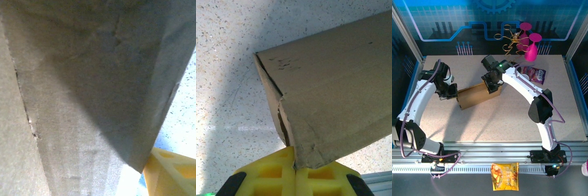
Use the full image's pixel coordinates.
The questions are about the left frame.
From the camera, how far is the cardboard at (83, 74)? around 5.2 cm
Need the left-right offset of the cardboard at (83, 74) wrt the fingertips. left 0.4 cm
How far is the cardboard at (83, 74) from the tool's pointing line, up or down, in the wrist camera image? up 5.4 cm
